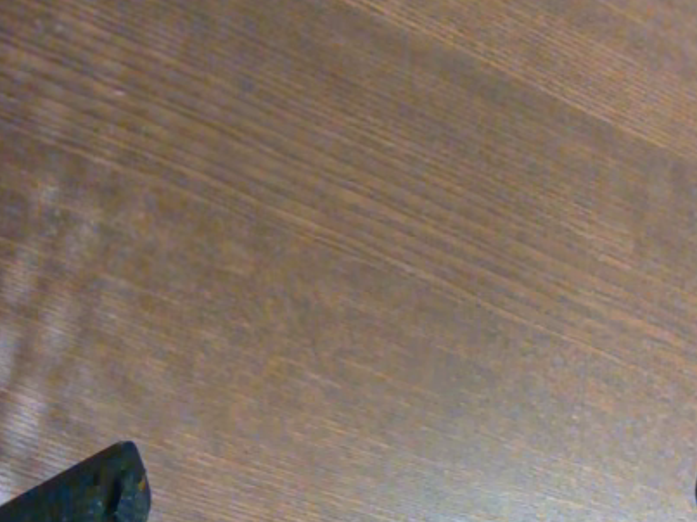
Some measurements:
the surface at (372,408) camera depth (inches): 10.0
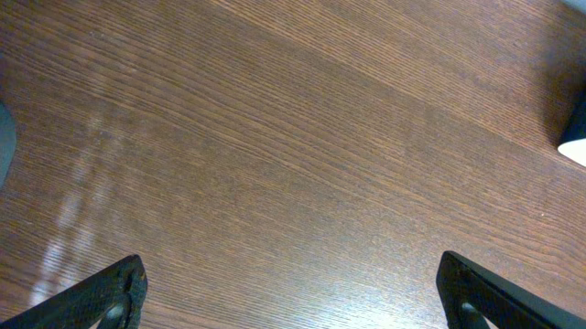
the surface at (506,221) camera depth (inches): 11.3
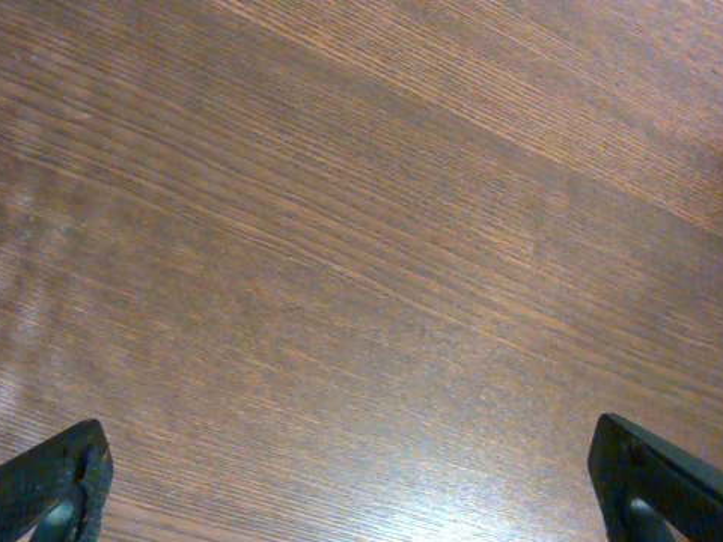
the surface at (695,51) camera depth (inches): 11.2
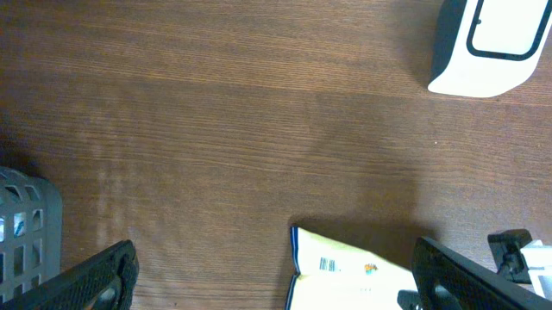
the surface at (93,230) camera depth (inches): 13.4
